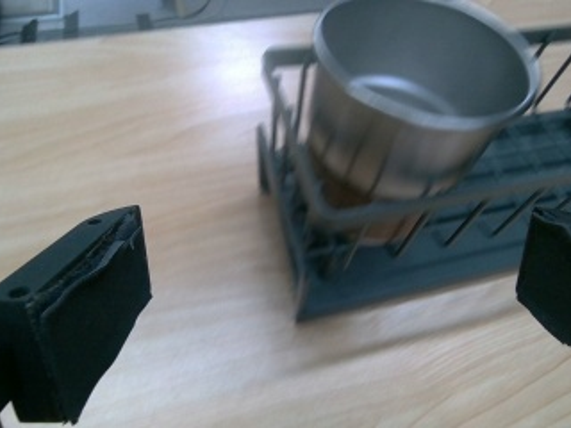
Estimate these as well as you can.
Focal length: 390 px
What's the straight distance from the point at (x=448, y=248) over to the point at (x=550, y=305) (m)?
0.149 m
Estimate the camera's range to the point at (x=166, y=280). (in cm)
21.8 cm
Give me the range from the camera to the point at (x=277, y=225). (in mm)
242 mm
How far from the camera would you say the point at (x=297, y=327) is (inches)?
8.2 in
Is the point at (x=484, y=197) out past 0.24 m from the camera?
no
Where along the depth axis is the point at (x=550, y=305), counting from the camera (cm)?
7.9 cm
